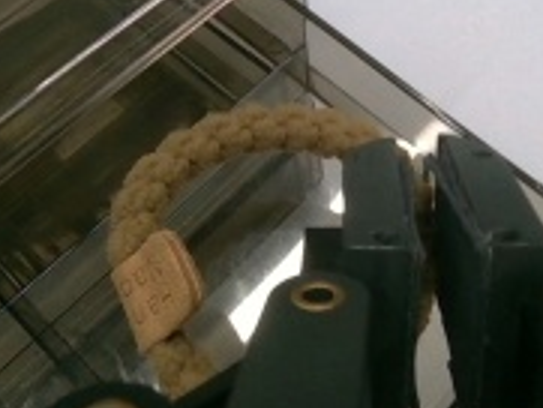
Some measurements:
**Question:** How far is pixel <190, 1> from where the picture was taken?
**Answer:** 12.0 centimeters.

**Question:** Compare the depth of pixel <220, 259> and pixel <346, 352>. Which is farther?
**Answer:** Pixel <220, 259>.

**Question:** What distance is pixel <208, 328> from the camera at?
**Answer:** 19.7 centimeters.

